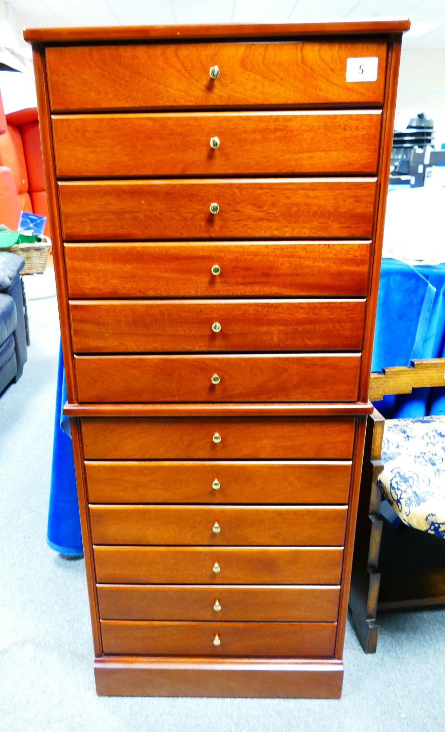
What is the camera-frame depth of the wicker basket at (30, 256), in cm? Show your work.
Opposite edges: (9, 250), (50, 250)
Actual span across the line of sight ≈ 32.1 cm
Apparent span = 50 - 9 = 41 px
Focal length ≈ 510 px
Depth = focal length × actual span / apparent span = 510 × 32.1 / 41 = 399.3 cm
